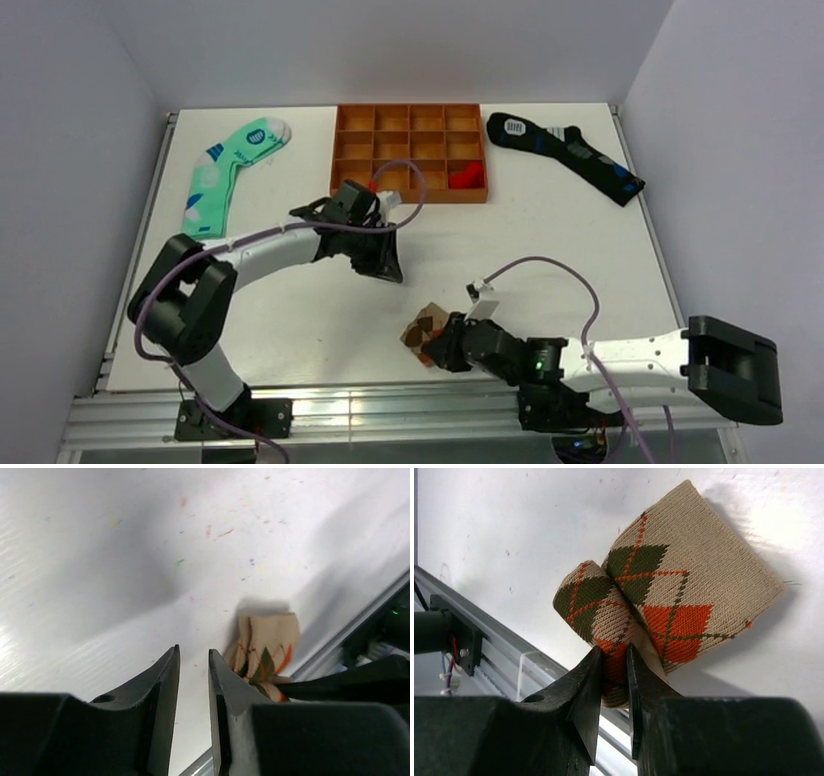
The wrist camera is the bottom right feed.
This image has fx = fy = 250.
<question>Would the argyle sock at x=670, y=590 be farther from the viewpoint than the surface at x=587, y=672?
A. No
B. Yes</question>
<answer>B</answer>
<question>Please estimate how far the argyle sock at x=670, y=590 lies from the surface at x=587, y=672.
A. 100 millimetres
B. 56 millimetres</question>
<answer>B</answer>
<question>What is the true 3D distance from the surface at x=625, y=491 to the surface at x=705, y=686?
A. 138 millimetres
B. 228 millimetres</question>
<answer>A</answer>
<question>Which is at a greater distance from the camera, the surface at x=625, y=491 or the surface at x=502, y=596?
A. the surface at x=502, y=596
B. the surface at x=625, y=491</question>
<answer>A</answer>
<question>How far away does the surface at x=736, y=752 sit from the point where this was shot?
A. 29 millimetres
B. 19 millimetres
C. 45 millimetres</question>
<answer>A</answer>
